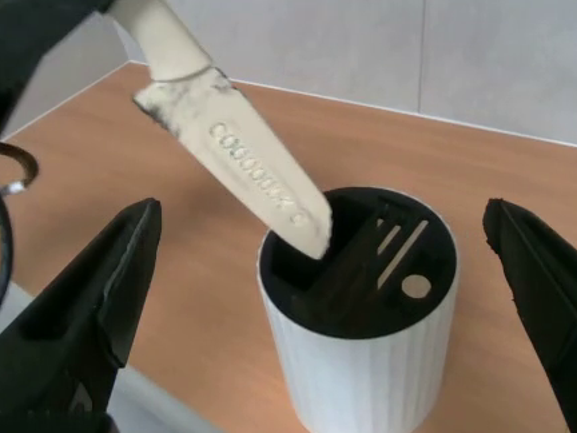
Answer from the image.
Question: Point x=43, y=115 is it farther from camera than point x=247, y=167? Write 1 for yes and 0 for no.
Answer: 1

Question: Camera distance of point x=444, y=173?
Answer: Point x=444, y=173 sits about 67.9 cm away.

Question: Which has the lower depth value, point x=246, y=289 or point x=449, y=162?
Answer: Should be point x=246, y=289.

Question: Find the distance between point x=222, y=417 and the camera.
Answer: Roughly 45.8 cm from the viewpoint.

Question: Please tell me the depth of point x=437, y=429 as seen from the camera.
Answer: The camera is 41.1 cm from point x=437, y=429.

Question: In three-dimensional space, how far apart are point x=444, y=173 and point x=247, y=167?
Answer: Straight line: 50.7 cm.

